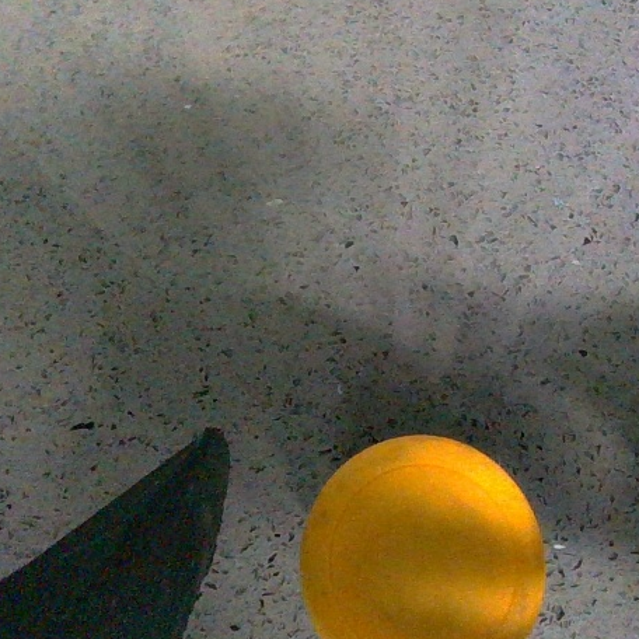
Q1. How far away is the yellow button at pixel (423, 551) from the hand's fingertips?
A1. 0.024 m

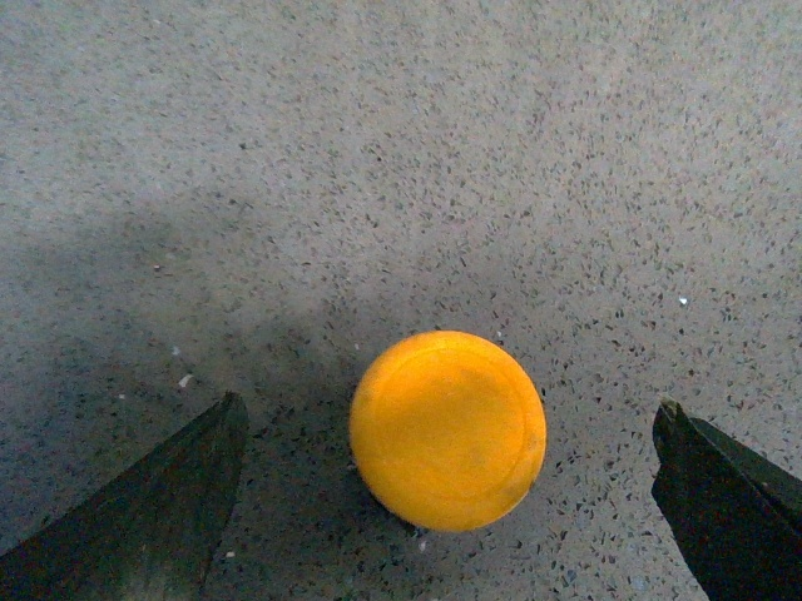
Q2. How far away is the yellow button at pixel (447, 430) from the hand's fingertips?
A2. 0.012 m

